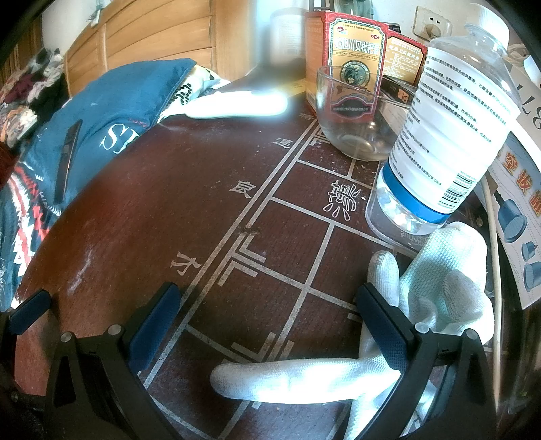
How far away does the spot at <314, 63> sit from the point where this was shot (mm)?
Roughly 165 millimeters
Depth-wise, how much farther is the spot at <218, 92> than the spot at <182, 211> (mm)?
Roughly 60 millimeters
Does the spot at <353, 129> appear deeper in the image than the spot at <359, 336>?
Yes
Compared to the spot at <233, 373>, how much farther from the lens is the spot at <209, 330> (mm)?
Roughly 23 millimeters
